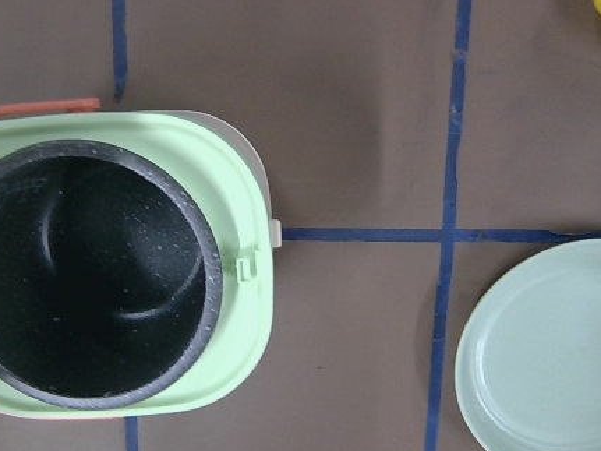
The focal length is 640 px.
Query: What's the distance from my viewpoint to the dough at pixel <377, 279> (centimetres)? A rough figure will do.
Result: No dough in view, so I can't say.
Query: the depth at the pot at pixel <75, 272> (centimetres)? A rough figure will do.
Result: around 42 cm
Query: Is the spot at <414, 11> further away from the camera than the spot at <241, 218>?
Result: yes
